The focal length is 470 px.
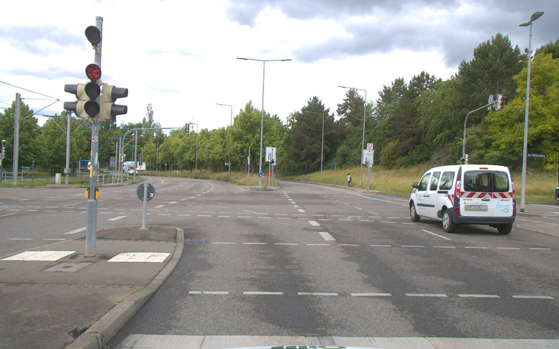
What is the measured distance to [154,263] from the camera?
7.54 meters

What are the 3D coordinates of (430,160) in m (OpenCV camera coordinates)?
(20.34, -1.51, 65.47)

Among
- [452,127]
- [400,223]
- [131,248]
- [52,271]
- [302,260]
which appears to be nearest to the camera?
[52,271]

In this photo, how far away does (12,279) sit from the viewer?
20.8 feet

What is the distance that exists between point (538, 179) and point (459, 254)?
4051 centimetres

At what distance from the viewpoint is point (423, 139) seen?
70616 millimetres

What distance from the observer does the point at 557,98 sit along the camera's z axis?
44723 millimetres

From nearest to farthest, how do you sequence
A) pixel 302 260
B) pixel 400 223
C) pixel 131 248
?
1. pixel 302 260
2. pixel 131 248
3. pixel 400 223

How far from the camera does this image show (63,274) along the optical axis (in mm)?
6707

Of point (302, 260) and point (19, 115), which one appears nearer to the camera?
point (302, 260)

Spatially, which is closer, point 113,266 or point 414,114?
point 113,266

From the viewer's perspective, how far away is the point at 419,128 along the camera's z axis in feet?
227

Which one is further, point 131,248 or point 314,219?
point 314,219

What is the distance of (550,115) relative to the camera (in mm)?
45347

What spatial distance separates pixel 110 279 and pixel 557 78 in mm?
51385

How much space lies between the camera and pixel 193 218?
1524 centimetres

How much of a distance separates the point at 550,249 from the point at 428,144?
2422 inches

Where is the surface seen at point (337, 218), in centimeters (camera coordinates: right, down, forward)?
(185, 154, 1620)

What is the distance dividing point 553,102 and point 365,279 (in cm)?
4622

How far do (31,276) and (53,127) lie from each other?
7902 cm

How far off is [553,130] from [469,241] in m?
40.0

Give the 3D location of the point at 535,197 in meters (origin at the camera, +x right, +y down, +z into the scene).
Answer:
(17.55, 1.74, 32.77)

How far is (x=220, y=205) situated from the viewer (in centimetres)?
2203
